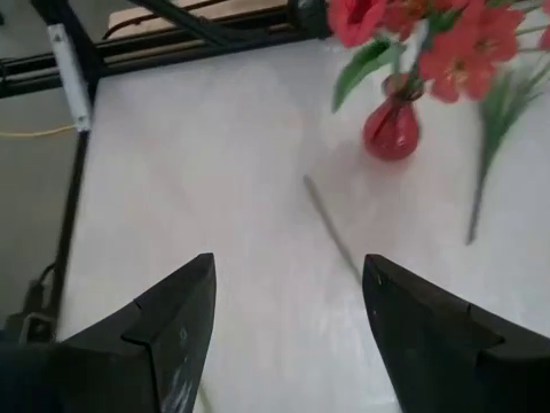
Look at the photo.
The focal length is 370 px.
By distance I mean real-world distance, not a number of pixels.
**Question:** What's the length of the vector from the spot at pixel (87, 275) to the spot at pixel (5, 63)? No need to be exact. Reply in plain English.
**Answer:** Estimated: 46 cm.

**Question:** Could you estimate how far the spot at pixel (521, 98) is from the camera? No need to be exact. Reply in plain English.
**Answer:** The depth is 50 cm.

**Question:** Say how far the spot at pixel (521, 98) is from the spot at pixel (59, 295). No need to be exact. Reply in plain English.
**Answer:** About 64 cm, straight-line.

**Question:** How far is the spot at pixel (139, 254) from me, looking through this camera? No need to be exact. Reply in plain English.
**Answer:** Its depth is about 45 cm.

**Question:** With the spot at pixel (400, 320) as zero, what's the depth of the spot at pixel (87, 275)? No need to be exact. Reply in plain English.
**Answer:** Close to 36 cm.

